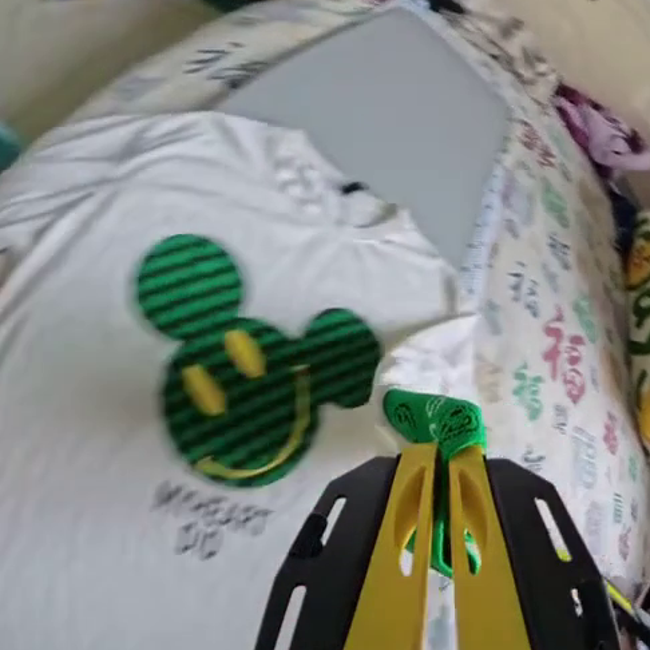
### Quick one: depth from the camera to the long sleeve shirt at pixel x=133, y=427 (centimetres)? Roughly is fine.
30 cm.

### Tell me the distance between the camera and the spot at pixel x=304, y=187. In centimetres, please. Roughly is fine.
46 cm.

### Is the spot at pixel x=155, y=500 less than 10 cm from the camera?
No.

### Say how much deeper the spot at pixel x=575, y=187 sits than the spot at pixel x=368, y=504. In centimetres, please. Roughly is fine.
93 cm.

